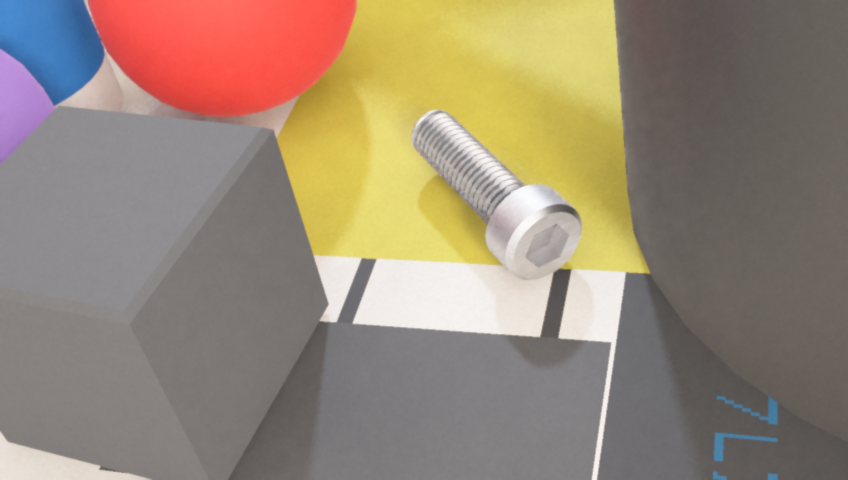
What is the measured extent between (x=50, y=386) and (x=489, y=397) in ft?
0.262

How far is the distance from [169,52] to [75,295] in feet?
0.321

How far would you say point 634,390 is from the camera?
19.4 centimetres

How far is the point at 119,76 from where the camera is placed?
0.309 metres

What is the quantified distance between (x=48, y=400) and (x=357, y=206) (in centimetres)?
8.7

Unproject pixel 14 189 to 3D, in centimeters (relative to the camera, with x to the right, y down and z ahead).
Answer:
(-7.4, -0.9, 18.8)

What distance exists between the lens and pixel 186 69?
24.9 cm

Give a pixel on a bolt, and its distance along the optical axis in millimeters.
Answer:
(500, 199), 218 millimeters

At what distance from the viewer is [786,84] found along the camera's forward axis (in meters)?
0.143

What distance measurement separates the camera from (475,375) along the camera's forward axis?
20.3 cm

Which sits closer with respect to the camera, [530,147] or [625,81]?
[625,81]

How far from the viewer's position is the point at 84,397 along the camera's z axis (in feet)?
0.596

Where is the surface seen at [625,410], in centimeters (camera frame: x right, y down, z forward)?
(3.7, 3.1, 19.1)

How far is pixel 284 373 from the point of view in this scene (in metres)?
0.207

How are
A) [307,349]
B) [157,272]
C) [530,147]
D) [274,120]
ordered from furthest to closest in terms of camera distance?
1. [274,120]
2. [530,147]
3. [307,349]
4. [157,272]

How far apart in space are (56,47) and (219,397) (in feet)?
0.414

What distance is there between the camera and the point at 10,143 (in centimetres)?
21.0

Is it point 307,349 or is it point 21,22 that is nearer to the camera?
point 307,349
